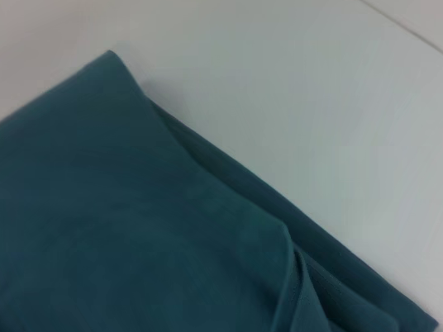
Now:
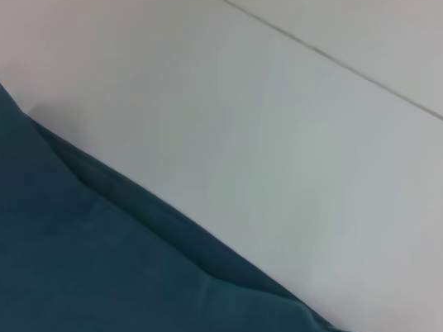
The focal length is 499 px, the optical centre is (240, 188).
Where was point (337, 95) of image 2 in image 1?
out of view
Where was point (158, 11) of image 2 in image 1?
[294, 10]
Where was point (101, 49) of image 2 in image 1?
[240, 43]
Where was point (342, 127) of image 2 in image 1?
out of view
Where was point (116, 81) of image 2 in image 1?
[252, 74]
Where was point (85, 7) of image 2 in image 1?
[227, 1]
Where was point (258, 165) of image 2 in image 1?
[383, 168]
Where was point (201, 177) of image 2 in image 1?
[327, 173]
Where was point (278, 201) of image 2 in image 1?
[401, 205]
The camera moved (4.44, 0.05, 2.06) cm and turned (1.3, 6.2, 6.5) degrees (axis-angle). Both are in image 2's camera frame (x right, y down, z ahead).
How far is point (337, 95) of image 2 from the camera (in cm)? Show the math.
Same point in image 1: out of view, so can't triangulate
Depth by eye ≈ 34.5 cm
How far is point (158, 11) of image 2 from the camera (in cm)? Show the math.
Same point in image 1: (294, 10)
Lens distortion: small
With the camera's turn undone = (294, 10) rotated by (-1.3, -6.2, -6.5) degrees = (220, 21)
Disparity in x = 220 - 158 = 62 px
Pixels from centre = 220 - 240 = -20 px
Depth = (focal length * move right - pixels from centre * move ahead) / disparity = (499 * 4.44 - (-20) * 2.06) / 62 = (2215.56 - (-41.2)) / 62 = 2256.76 / 62 = 36.4 cm
